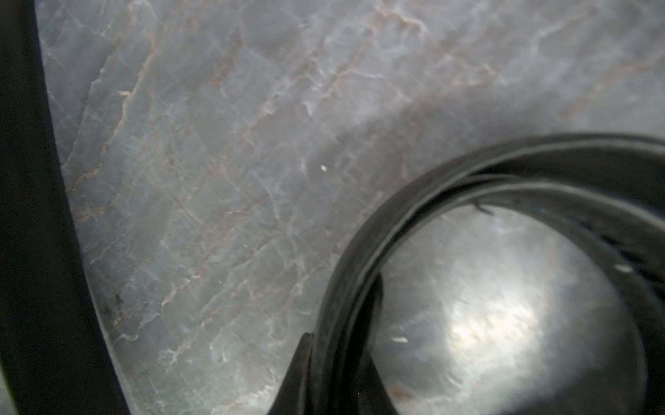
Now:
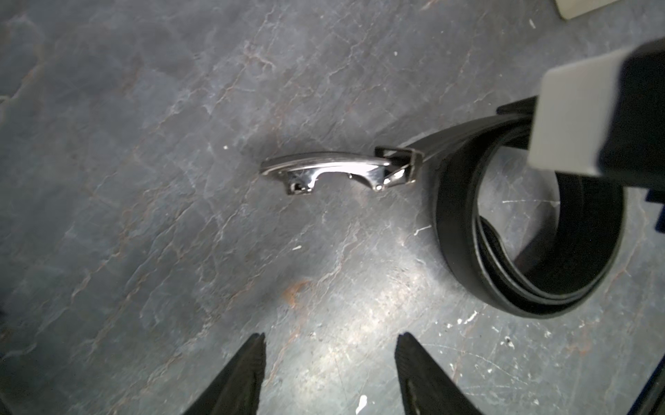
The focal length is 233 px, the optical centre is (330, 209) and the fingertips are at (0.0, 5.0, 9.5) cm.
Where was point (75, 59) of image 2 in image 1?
[179, 43]
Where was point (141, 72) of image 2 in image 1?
[237, 55]
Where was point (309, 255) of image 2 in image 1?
[418, 358]
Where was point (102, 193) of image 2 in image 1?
[190, 206]
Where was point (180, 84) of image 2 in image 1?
[279, 70]
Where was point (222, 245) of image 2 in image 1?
[299, 301]
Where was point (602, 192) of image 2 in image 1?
out of view
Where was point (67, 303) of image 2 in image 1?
[159, 309]
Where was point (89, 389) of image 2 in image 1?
[169, 394]
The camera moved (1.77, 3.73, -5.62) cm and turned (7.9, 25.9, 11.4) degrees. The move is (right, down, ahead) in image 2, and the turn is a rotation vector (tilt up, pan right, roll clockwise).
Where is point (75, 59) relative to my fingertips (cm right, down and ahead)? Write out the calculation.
In image 1: (179, 43)
Lens distortion: small
Corrected for the turn = (179, 43) rotated by (-7.9, -25.9, -11.4) degrees = (-72, 64)
Shift in x = -72 - 75 = -147 px
Pixels from centre = -72 - 330 = -402 px
Depth = (focal length * move right - pixels from centre * move ahead) / shift = (233 * 1.77 - (-402) * (-5.62)) / (-147) = (412.41 - 2259.24) / (-147) = -1846.83 / (-147) = 12.6 cm
Right of the camera: about -13.8 cm
Down from the camera: about -7.7 cm
Offset = (right, down, depth) - fingertips = (-13.8, -7.7, 12.6) - (0.0, 5.0, 9.5) = (-13.8, -12.7, 3.1) cm
Would the fingertips close on that exact spot? no
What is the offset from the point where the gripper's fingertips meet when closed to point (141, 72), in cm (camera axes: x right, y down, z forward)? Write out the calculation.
In image 1: (237, 55)
Lens distortion: small
Corrected for the turn = (237, 55) rotated by (-7.9, -25.9, -11.4) degrees = (53, 87)
Shift in x = 53 - 141 = -88 px
Pixels from centre = 53 - 330 = -277 px
Depth = (focal length * move right - pixels from centre * move ahead) / shift = (233 * 1.77 - (-277) * (-5.62)) / (-88) = (412.41 - 1556.74) / (-88) = -1144.33 / (-88) = 13.0 cm
Right of the camera: about -10.6 cm
Down from the camera: about -7.2 cm
Offset = (right, down, depth) - fingertips = (-10.6, -7.2, 13.0) - (0.0, 5.0, 9.5) = (-10.6, -12.2, 3.5) cm
Would the fingertips close on that exact spot? no
